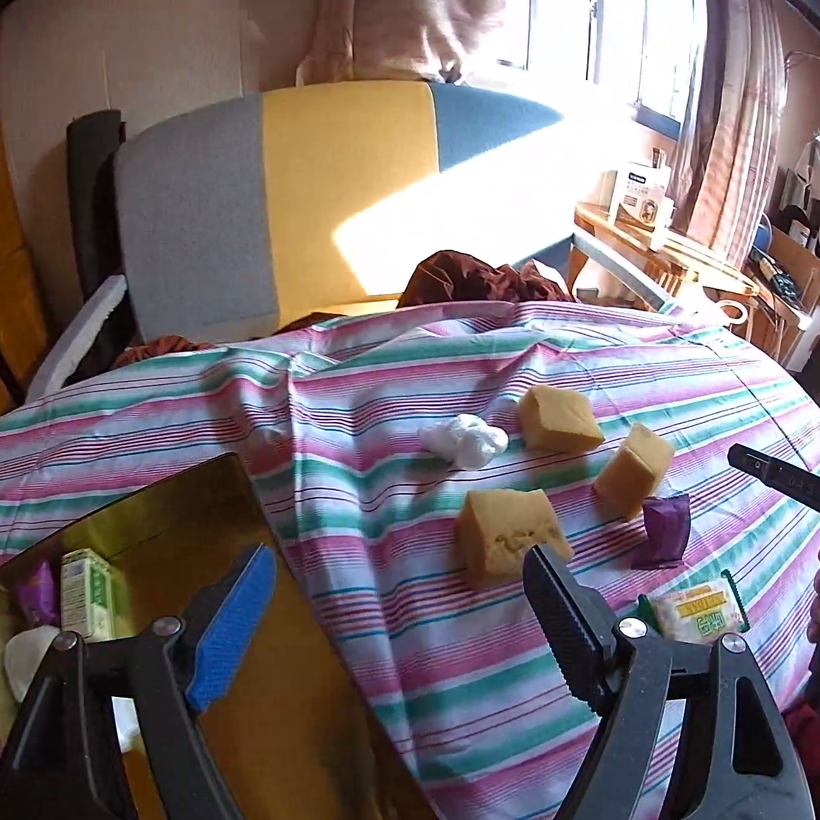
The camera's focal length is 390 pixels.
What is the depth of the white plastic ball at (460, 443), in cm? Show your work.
Actual span ≈ 4.0 cm
Opposite edges: (450, 463), (474, 416)
Span in pixels = √((474 − 450)² + (463 − 416)²) = 53 px
Distance from the camera = focal length × actual span / span in pixels = 390 × 4.0 / 53 = 29.4 cm
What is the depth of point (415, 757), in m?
0.17
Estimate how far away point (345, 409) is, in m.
0.37
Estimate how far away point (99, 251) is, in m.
0.68
